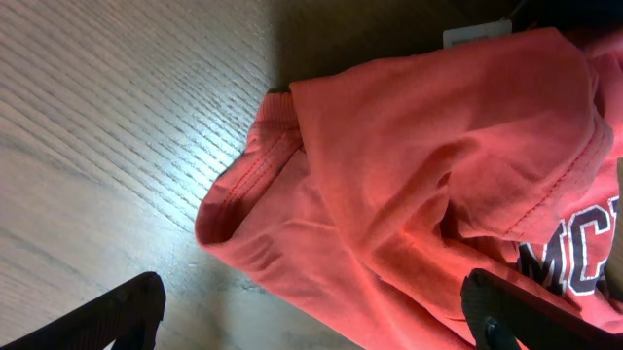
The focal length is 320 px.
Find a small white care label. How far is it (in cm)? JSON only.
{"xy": [468, 34], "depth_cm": 14.5}
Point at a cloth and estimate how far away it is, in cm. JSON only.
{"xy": [422, 171], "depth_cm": 13.3}
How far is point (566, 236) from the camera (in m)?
0.156
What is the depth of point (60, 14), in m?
0.142
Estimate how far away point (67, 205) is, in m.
0.179
